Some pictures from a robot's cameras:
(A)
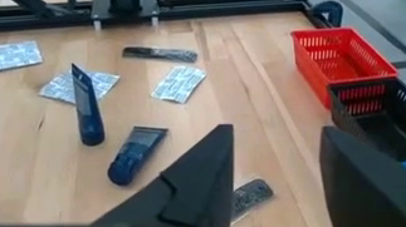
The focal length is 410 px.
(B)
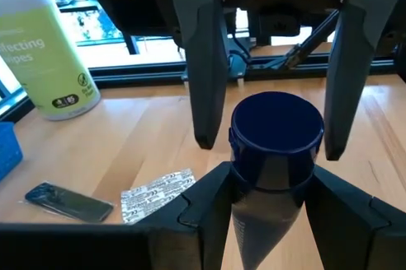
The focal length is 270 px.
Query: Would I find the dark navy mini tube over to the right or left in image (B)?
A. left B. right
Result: B.
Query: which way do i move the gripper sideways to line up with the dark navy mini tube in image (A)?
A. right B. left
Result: B.
